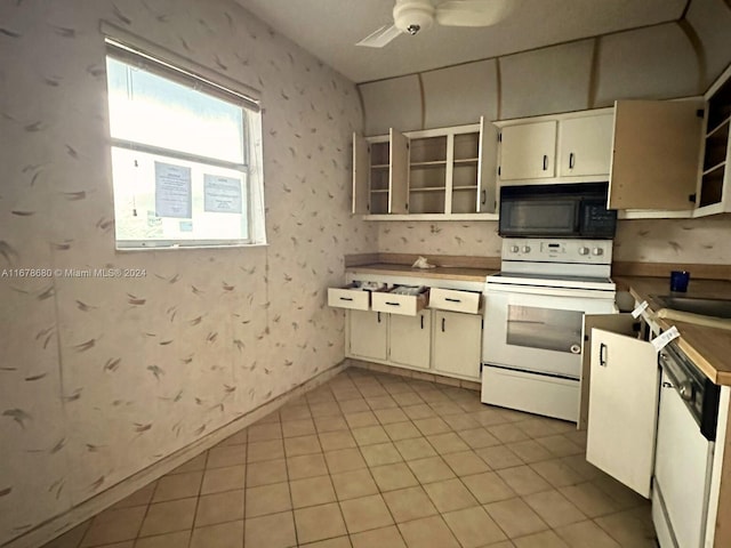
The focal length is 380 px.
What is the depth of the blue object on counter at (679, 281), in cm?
206.6
